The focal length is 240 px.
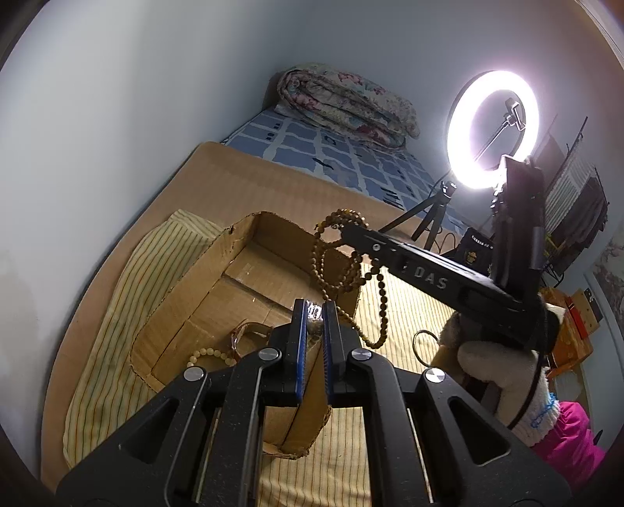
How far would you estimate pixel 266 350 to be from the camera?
8.0 cm

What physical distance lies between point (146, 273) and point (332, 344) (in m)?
0.269

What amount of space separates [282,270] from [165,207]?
22.2cm

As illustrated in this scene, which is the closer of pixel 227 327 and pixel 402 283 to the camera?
pixel 227 327

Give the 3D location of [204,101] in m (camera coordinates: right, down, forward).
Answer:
(-0.232, -0.310, 0.411)

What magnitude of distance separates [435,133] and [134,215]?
1756 millimetres

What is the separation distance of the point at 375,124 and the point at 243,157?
31.73 inches

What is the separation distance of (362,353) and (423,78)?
1663 mm

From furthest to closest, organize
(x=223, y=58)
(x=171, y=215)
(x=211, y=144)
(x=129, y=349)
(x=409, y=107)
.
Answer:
(x=409, y=107) > (x=211, y=144) > (x=223, y=58) > (x=171, y=215) > (x=129, y=349)

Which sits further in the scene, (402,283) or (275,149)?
(275,149)

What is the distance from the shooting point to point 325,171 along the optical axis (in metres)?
0.688

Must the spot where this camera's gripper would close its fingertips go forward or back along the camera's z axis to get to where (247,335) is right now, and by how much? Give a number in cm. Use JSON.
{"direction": "forward", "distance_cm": 12.4}

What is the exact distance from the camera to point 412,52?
1011 mm

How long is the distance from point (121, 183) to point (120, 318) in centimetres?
18.5

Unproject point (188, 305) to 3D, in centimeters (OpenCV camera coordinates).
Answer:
(-13.5, 6.6, 23.1)

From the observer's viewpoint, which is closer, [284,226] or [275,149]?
[284,226]

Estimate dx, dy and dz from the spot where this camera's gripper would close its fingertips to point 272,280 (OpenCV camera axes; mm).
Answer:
(-54, 13, 191)

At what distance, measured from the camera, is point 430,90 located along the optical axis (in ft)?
3.886

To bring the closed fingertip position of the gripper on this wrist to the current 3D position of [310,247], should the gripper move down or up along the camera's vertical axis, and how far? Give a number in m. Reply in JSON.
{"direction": "up", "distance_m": 0.032}

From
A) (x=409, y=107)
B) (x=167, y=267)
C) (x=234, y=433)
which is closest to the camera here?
(x=234, y=433)

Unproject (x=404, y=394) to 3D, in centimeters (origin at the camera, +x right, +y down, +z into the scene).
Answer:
(3.0, 4.8, 6.3)

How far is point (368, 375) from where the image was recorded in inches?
2.72

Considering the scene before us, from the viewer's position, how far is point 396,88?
1.181 meters

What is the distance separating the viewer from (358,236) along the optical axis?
7.46 inches

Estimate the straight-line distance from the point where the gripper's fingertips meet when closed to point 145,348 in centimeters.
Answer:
16.4

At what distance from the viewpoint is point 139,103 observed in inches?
8.40

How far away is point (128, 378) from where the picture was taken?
16.3 cm
